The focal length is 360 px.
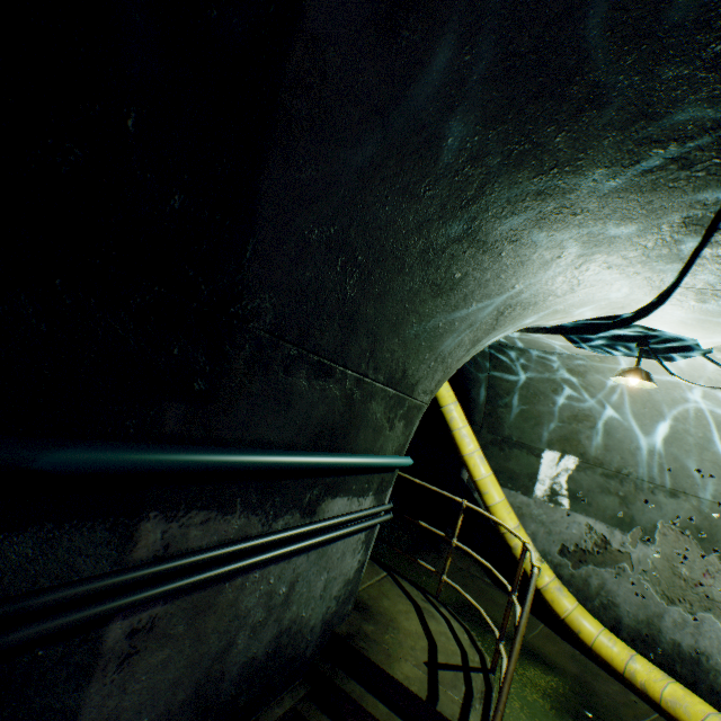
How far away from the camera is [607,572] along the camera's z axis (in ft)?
19.5

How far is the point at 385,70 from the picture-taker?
1.23 meters

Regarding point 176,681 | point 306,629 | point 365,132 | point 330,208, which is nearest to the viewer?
point 365,132

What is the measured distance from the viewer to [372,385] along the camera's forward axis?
2.69 meters

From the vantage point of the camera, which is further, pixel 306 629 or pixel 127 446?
pixel 306 629

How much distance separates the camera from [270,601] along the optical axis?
240 centimetres

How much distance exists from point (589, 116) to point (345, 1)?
1.24 m

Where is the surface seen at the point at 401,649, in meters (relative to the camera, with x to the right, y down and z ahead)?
(0.38, 2.68, 3.35)

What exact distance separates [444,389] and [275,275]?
19.6 feet

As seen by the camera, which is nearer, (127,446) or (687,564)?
(127,446)

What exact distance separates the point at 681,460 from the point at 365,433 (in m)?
5.42

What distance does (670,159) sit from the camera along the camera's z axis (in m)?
1.89

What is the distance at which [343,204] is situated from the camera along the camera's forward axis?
1555mm

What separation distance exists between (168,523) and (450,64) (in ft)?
7.08

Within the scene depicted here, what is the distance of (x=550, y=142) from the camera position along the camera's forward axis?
1.72 m

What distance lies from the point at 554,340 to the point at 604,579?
13.6ft

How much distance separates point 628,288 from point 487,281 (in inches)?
64.2

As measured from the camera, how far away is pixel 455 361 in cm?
359

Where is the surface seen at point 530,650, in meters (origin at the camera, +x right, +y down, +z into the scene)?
(2.65, 4.53, 5.63)

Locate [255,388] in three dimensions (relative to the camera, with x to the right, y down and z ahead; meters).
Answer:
(-0.52, 0.14, 1.78)

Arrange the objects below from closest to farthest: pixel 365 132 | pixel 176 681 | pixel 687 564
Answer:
pixel 365 132 → pixel 176 681 → pixel 687 564

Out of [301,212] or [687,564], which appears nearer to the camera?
[301,212]

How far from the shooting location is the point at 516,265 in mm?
2639
